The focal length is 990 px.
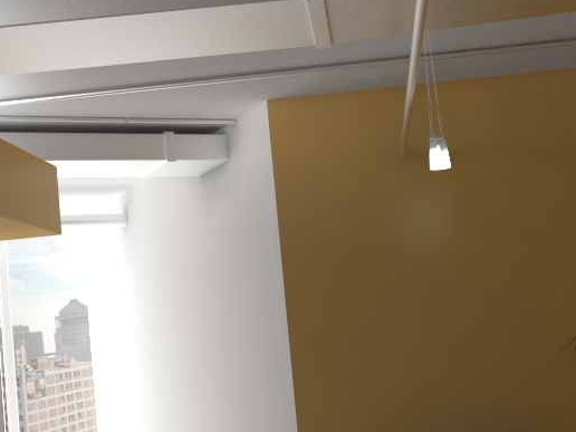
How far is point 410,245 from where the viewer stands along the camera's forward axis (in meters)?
10.1

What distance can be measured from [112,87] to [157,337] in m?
5.46

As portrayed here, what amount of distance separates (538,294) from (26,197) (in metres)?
5.06

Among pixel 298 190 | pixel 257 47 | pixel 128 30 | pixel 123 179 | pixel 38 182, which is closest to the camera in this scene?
pixel 128 30

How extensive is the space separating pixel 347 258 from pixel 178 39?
162 inches

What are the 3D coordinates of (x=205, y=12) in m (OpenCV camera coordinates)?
(-0.49, -1.23, 6.08)

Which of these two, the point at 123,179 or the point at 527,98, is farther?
the point at 123,179

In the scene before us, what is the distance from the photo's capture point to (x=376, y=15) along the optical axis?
6.39 metres

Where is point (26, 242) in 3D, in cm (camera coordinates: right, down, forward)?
(-445, 46, 1713)

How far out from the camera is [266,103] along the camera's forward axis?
10.4m

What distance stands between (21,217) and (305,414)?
338cm

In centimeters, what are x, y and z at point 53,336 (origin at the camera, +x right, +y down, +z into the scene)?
(-400, 206, 1707)

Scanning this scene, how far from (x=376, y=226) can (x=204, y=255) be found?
286 centimetres

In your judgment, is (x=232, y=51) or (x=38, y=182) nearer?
(x=232, y=51)

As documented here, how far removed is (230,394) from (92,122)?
11.6 ft

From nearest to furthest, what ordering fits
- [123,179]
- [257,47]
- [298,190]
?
[257,47]
[298,190]
[123,179]

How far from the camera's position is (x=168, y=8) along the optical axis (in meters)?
6.00

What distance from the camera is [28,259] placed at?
17.1m

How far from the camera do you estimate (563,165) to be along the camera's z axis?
10.0 m

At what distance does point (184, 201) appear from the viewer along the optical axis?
12.8m

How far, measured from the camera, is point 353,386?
392 inches

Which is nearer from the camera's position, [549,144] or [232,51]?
[232,51]

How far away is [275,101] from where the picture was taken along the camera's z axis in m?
10.4
